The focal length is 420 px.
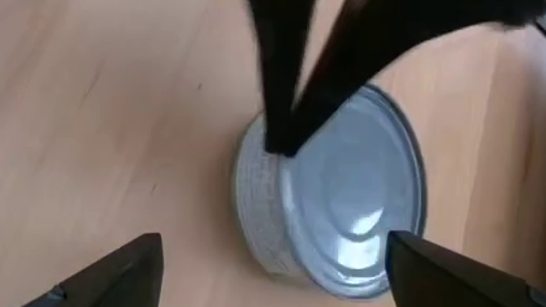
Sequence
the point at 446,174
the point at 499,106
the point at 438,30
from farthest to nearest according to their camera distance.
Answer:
the point at 499,106 > the point at 446,174 > the point at 438,30

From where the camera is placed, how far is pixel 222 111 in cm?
18.1

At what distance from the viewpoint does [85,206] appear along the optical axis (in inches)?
5.66

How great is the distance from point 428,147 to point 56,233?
0.654ft

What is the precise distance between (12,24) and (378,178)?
0.148m

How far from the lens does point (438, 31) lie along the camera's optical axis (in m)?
0.094

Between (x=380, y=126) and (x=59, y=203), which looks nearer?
(x=59, y=203)

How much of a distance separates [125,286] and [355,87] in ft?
0.252

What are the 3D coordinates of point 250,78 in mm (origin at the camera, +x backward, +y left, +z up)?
(-192, 11, 33)

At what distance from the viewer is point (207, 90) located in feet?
0.587

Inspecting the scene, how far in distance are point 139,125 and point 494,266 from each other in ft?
0.742

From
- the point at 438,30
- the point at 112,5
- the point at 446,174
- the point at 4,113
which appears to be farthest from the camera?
the point at 446,174

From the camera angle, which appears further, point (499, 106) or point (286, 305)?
point (499, 106)

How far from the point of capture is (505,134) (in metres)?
0.292

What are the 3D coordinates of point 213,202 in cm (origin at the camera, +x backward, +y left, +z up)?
(-17.1, 2.5, -2.0)

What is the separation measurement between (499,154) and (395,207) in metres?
0.147

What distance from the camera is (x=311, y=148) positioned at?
6.28 inches

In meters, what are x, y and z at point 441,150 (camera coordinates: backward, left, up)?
(-0.254, -0.097, 0.001)

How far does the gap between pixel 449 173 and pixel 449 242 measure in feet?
0.131

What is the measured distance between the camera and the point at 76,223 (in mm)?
141

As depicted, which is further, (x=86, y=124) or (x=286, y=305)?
(x=286, y=305)

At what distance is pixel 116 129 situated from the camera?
0.155 m

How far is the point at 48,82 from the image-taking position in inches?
5.69
